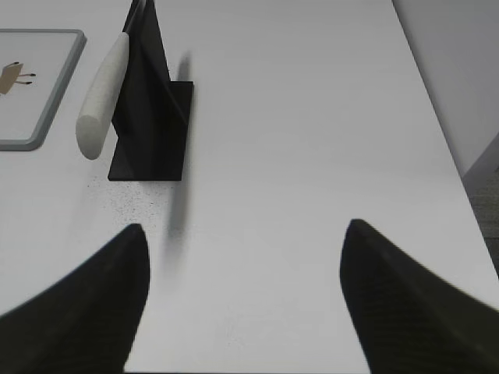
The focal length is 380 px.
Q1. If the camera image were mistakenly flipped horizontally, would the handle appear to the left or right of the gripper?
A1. right

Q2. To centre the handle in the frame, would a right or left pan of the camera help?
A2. left

